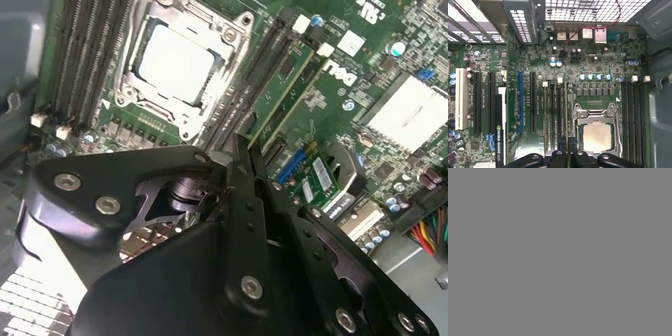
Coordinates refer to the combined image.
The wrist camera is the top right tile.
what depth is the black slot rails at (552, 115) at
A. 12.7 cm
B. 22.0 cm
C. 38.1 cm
B

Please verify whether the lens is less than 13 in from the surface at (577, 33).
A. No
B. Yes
B

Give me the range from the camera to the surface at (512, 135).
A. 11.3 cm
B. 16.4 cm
B

